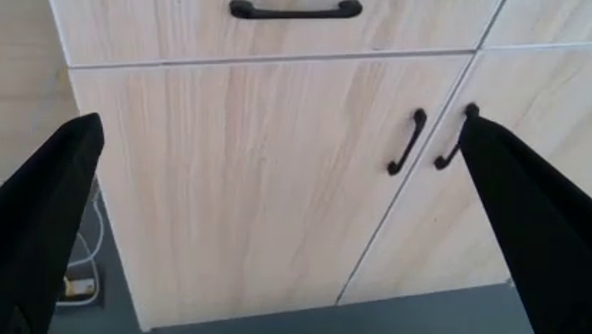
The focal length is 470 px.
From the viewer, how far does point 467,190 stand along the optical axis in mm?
832

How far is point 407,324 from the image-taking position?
3.904 ft

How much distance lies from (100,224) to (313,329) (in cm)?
60.1

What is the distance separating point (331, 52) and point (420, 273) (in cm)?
73.3

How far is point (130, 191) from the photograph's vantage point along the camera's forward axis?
63.2 cm

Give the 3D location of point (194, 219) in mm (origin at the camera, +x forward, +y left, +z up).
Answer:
(723, 155, -80)

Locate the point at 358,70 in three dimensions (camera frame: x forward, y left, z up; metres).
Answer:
(0.545, -0.070, 0.108)

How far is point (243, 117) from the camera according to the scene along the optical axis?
56.4 centimetres

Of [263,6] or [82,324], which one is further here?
[82,324]

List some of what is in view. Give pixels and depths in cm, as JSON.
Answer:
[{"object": "cabinet doors", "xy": [251, 180], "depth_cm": 67.2}]

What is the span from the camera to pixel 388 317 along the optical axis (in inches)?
46.90

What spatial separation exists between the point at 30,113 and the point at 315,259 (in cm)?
75.5

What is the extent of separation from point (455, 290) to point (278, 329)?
460mm

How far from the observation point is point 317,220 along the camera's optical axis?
0.80 m

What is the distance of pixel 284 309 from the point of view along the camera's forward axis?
3.654 ft

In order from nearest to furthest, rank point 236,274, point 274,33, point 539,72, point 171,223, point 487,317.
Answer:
point 274,33, point 539,72, point 171,223, point 236,274, point 487,317

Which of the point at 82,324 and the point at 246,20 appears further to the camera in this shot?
the point at 82,324

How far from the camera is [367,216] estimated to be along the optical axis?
83.2 centimetres
